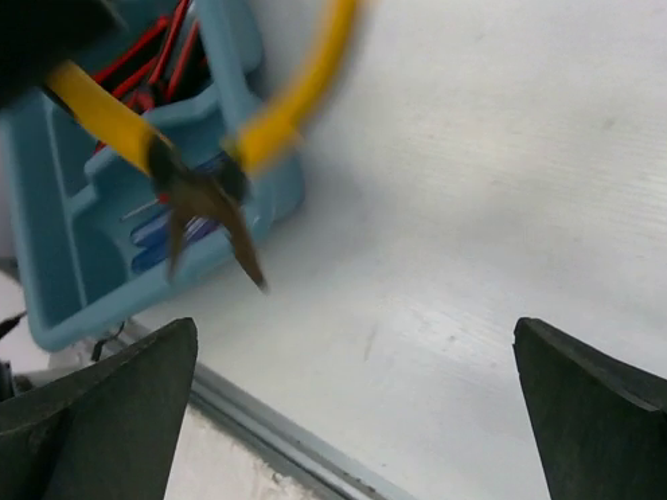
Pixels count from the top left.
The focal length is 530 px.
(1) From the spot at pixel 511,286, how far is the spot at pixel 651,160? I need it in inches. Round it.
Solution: ~4 in
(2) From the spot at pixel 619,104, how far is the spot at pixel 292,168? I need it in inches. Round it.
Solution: ~9 in
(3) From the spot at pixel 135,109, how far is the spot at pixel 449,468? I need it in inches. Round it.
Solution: ~15 in
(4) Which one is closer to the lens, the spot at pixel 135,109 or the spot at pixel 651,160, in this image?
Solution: the spot at pixel 651,160
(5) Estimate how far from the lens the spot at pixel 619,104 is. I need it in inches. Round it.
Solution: ~11 in
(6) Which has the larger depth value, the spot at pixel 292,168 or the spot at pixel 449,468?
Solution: the spot at pixel 292,168
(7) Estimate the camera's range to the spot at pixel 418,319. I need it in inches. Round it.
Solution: ~14 in
